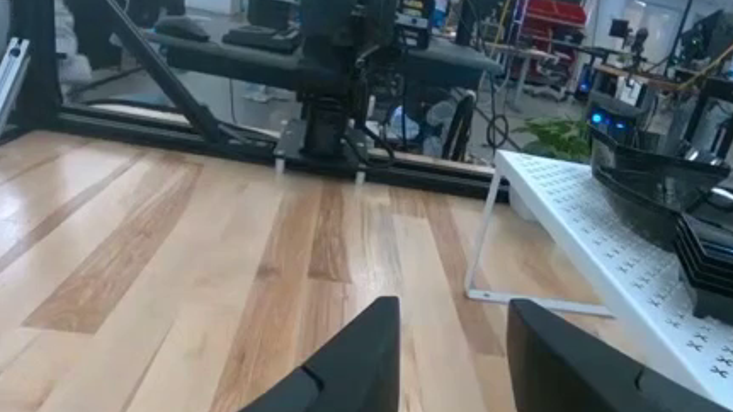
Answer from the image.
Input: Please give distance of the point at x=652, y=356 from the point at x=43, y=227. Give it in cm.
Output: 47.2
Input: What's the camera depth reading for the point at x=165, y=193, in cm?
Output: 59.1
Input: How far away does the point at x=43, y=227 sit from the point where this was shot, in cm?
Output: 48.2
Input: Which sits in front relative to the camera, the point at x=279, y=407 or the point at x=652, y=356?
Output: point at x=279, y=407
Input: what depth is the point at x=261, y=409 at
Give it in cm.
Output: 6.4
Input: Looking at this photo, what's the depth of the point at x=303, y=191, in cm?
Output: 66.8
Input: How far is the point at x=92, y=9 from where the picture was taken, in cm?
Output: 73.0
